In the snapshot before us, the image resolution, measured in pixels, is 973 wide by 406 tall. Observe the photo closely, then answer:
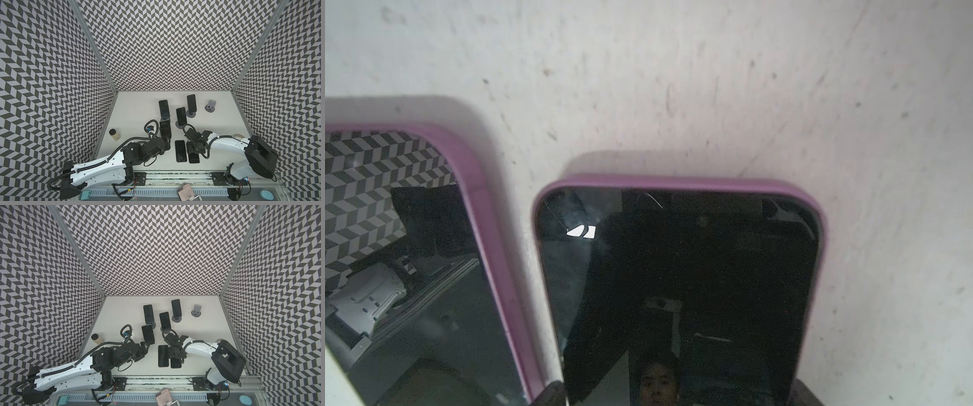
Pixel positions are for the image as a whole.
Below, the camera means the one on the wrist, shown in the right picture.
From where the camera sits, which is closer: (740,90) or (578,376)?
(740,90)

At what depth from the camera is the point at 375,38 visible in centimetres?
7.3

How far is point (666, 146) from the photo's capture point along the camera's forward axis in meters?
0.07

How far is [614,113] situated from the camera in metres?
0.07

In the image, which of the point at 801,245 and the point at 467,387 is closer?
the point at 801,245

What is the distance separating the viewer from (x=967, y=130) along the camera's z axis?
0.06m

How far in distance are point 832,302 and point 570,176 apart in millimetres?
78

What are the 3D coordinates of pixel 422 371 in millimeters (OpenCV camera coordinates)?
(-80, 56, 100)

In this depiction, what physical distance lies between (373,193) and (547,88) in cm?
5.4

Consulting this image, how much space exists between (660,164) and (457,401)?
112mm

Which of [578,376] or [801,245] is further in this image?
[578,376]

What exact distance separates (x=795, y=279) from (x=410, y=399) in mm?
142

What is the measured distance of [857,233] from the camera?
0.226ft

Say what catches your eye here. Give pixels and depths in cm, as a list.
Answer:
- purple-cased phone [677, 276]: 7.3 cm

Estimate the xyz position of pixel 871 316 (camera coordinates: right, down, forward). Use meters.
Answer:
(0.063, 0.030, 0.075)

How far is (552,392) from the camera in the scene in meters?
0.08

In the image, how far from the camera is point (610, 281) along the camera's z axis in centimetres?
7.6

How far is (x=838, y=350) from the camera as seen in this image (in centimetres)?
8.0
